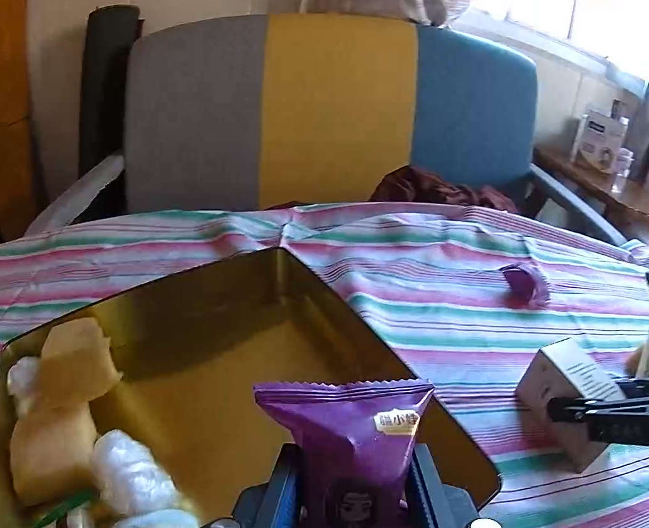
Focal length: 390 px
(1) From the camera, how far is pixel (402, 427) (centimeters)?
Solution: 10.0 centimeters from the camera.
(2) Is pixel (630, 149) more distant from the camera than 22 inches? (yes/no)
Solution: Yes.
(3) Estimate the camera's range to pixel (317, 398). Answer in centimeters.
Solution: I'd estimate 10.9 centimeters.
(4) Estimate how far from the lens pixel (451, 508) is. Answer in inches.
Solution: About 2.9 inches.
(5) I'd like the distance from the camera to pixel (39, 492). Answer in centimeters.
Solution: Somewhere near 16.6 centimeters.
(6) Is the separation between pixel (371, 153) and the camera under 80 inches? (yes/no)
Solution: Yes.
